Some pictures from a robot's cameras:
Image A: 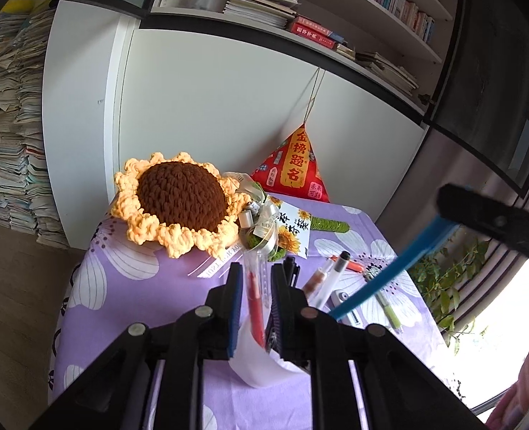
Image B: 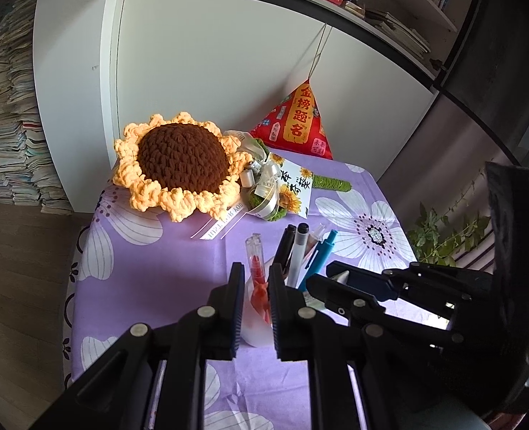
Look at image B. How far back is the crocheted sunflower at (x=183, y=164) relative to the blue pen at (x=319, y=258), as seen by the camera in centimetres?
8.2 cm
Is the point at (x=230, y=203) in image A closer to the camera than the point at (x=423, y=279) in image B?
nope
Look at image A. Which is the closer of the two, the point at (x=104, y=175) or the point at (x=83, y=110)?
the point at (x=83, y=110)
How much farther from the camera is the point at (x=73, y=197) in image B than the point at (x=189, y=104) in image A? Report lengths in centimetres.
9.1 cm
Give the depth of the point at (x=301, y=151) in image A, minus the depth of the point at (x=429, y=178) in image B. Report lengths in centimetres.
-17.9 cm
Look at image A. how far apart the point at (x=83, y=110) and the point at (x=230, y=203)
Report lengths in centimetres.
46.8 cm
